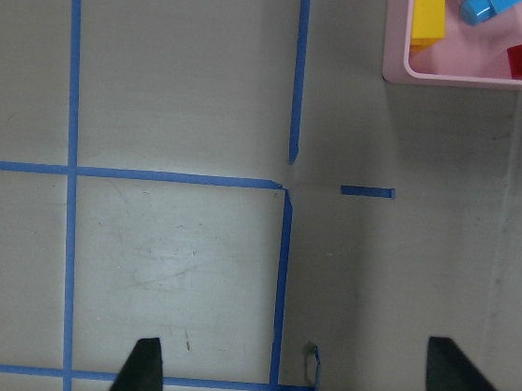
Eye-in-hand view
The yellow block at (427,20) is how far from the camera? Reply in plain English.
39.5 centimeters.
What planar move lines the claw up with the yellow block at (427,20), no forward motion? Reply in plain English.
Just 13.4 centimeters right and 18.3 centimeters up.
